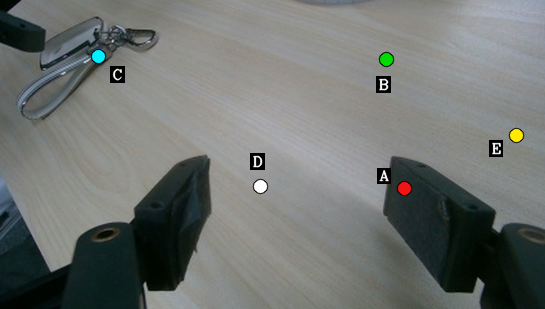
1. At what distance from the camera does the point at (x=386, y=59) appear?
16.3 centimetres
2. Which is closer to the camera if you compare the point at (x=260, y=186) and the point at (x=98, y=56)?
the point at (x=260, y=186)
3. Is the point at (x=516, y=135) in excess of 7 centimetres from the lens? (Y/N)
Y
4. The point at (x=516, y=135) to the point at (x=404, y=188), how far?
8.1 centimetres
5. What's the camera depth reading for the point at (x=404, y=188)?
8.7 centimetres
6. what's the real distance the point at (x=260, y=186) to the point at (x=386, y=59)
10.4 centimetres
